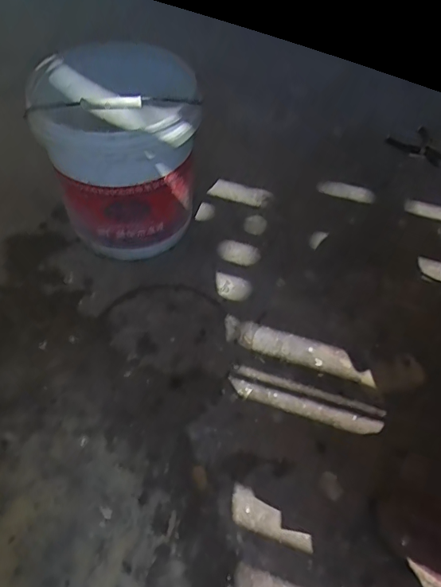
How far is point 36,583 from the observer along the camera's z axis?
507 millimetres

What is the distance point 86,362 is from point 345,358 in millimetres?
393

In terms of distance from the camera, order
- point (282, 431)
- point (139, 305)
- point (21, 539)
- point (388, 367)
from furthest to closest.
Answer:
point (139, 305)
point (388, 367)
point (282, 431)
point (21, 539)

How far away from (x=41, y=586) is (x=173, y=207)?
548 millimetres

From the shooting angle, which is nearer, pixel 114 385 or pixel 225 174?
pixel 114 385

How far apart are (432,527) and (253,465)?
0.723ft

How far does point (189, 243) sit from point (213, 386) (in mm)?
284

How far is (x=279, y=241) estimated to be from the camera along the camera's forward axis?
0.868 meters

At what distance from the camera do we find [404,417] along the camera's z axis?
0.663 m

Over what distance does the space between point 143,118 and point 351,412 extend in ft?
1.963

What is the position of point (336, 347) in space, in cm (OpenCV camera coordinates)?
(18.2, 8.6, 71.1)

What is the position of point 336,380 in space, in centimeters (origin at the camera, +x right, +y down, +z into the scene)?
(17.4, 13.1, 68.0)

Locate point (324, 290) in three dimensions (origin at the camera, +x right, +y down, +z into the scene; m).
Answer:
(0.178, -0.005, 0.773)

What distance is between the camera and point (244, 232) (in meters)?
0.882

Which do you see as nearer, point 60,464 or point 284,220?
point 60,464

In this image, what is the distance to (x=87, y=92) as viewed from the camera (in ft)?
2.484

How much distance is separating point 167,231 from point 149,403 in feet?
0.975

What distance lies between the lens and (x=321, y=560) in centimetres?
52.7

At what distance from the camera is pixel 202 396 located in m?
0.654

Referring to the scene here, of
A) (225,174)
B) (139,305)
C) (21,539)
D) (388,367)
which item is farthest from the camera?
(225,174)

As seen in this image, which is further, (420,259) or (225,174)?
(225,174)

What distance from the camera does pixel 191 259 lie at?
0.803m

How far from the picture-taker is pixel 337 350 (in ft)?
2.321
